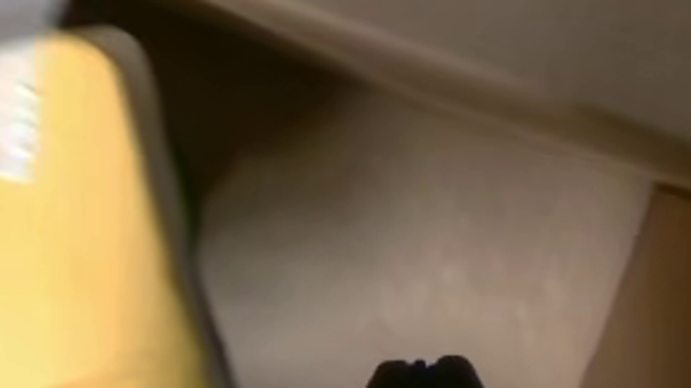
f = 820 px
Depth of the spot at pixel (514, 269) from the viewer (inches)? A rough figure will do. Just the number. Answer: 7
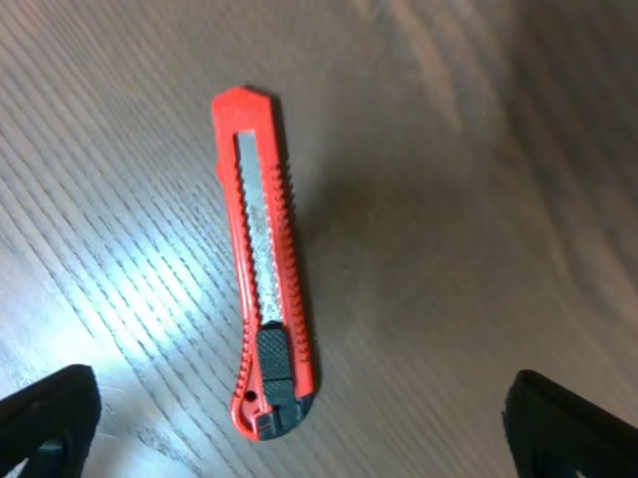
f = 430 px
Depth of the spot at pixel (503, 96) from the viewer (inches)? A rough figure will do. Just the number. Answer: 7
